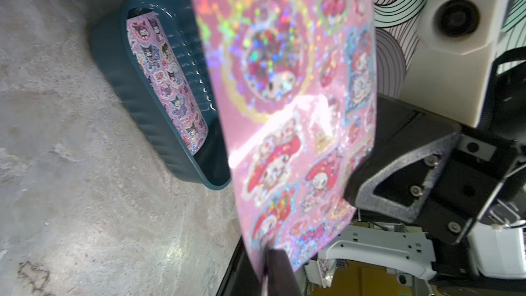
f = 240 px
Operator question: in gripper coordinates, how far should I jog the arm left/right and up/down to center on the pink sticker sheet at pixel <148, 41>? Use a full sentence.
The gripper should go 140 millimetres to the left and 38 millimetres up.

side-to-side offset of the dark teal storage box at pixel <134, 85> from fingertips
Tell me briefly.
I'd say 129 millimetres to the left.

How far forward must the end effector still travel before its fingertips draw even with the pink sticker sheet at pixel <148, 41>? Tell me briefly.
Looks like 240 millimetres.

